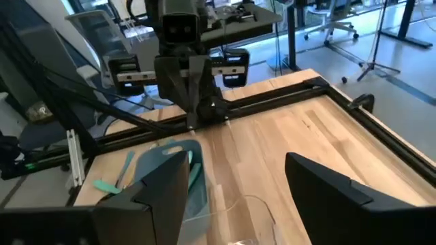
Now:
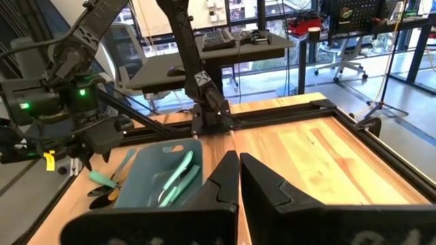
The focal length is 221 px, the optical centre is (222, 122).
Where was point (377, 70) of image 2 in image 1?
[367, 27]
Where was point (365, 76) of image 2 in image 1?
[356, 36]
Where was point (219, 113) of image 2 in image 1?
[213, 104]
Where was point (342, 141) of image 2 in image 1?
[337, 122]
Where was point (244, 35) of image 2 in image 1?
[229, 11]
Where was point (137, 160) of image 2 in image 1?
[138, 165]
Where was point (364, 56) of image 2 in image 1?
[354, 14]
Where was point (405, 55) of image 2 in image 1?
[397, 7]
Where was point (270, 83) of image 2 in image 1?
[260, 53]
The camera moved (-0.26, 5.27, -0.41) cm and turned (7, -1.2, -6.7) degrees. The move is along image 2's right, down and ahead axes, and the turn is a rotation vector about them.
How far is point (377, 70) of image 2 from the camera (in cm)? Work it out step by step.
In image 1: (367, 27)
Lens distortion: small
Without the rotation = (367, 27) rotated by (-7, 1.2, 6.7) degrees = (376, 73)
Disparity in y = 73 − 70 = 3 px, too small to triangulate
Depth ≈ 327.1 cm
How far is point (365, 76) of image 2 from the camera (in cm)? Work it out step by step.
In image 1: (356, 36)
Lens distortion: small
Without the rotation = (356, 36) rotated by (-7, 1.2, 6.7) degrees = (365, 81)
Disparity in y = 81 − 76 = 5 px, too small to triangulate
Depth ≈ 309.8 cm
